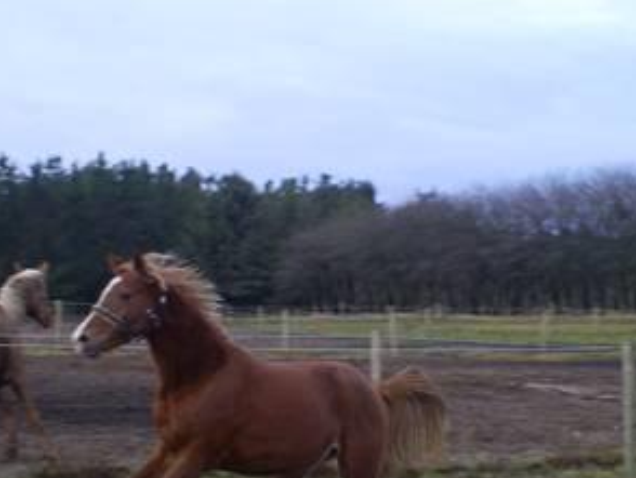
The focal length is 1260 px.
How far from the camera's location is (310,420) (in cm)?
719

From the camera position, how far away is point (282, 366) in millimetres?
7420

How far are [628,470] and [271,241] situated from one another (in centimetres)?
1592

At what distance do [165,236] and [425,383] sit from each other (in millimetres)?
19728

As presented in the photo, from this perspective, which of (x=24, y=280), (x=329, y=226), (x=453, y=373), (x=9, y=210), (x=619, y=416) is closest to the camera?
(x=24, y=280)

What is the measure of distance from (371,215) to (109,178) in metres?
7.84

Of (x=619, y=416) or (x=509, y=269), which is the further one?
(x=509, y=269)

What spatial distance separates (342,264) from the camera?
3166 cm

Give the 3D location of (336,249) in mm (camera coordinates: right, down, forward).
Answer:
(457, 275, 30925)

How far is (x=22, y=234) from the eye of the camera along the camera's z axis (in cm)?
3673

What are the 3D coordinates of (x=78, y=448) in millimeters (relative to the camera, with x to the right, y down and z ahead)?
(-2282, 2009, 12070)

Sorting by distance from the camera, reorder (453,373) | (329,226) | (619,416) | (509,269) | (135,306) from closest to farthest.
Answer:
(135,306) < (619,416) < (453,373) < (329,226) < (509,269)

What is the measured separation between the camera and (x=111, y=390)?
17182 millimetres

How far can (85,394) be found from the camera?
16769 mm

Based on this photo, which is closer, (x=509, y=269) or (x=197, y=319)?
(x=197, y=319)

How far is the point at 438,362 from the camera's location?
23.4 meters

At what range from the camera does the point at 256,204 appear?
85.8 feet

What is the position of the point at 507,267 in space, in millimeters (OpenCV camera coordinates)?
(7236, 1083, 48032)

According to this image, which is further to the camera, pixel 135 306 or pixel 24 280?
pixel 24 280

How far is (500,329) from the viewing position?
3503 centimetres

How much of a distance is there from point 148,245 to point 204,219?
3.87 m

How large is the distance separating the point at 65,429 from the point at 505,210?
3957 centimetres

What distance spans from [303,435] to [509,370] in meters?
16.3
